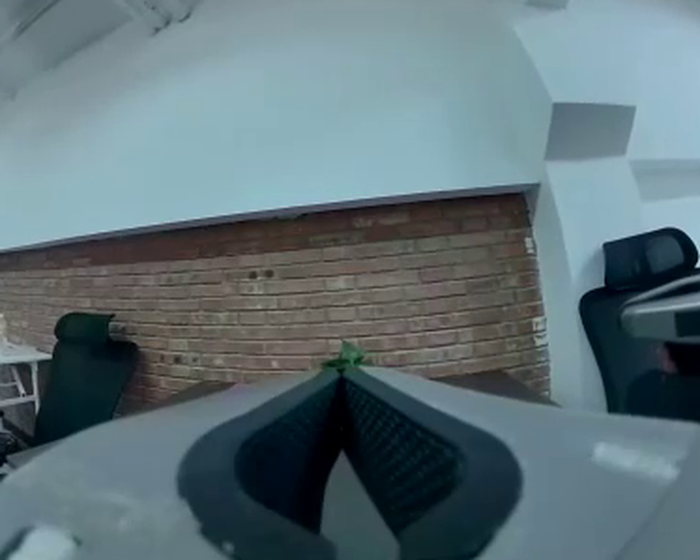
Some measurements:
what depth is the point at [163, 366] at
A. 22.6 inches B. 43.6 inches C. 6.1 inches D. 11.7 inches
B.
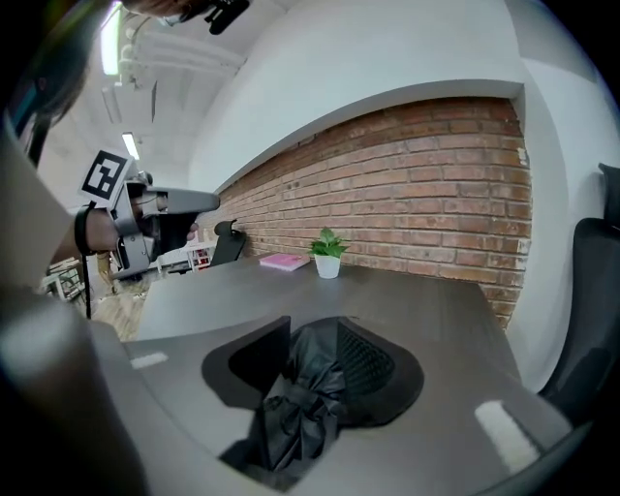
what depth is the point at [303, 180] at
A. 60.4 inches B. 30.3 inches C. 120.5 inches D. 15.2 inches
B.
